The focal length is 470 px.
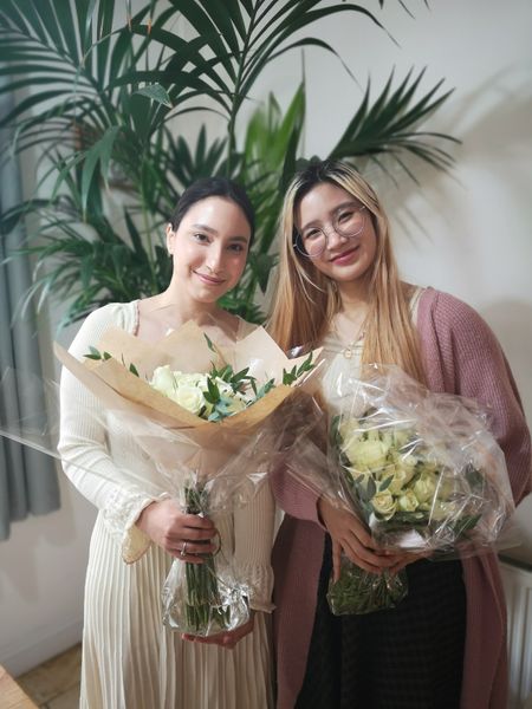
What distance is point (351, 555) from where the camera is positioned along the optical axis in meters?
0.93

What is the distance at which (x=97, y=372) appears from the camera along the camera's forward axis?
0.70 m

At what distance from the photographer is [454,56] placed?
1.57 m

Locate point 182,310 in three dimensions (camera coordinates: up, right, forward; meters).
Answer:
(0.10, -0.19, 1.09)

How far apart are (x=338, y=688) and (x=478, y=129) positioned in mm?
1681

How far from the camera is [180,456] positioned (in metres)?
0.79

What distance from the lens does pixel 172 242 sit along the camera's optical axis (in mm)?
1124

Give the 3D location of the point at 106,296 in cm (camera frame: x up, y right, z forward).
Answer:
(23, -64, 189)

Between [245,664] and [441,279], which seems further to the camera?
[441,279]

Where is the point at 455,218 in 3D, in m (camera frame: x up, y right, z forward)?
(0.47, 0.66, 1.63)

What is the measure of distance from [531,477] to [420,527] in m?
0.46

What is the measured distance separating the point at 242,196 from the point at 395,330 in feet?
1.52

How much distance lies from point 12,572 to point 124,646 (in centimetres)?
118

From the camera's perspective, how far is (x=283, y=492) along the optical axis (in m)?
1.02

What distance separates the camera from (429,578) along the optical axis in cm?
108

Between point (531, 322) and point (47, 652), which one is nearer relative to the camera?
point (531, 322)

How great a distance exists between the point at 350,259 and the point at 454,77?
97cm

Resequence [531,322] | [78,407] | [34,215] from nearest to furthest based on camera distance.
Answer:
[78,407]
[531,322]
[34,215]

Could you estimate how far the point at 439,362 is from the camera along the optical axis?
1.01 metres

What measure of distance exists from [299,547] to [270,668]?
339 mm

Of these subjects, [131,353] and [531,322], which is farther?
[531,322]

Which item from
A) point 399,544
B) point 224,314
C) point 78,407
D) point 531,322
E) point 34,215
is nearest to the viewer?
point 399,544

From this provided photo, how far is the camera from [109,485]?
3.16ft
